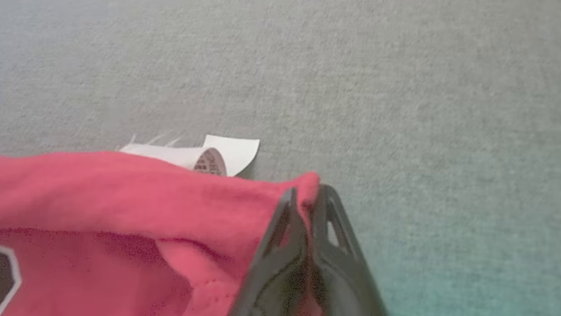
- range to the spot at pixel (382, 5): 21 cm
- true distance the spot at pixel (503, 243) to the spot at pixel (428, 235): 2 cm
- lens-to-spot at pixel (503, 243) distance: 12 cm
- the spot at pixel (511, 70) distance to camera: 16 cm
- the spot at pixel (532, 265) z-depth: 11 cm
